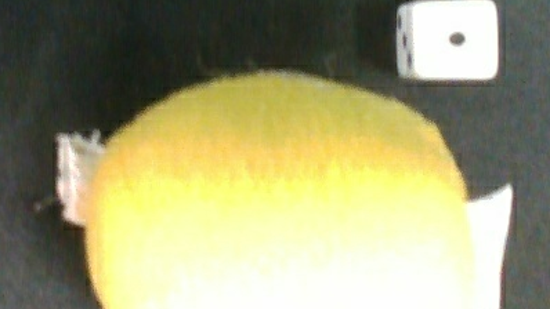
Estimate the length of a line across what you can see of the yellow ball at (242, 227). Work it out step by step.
Actual size ≈ 6.4 cm
Endpoints: (84, 227), (470, 227)
Size in the image = 470 − 84 = 386 px
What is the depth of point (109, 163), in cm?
14.2
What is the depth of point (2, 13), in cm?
18.5
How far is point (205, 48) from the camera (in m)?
0.18
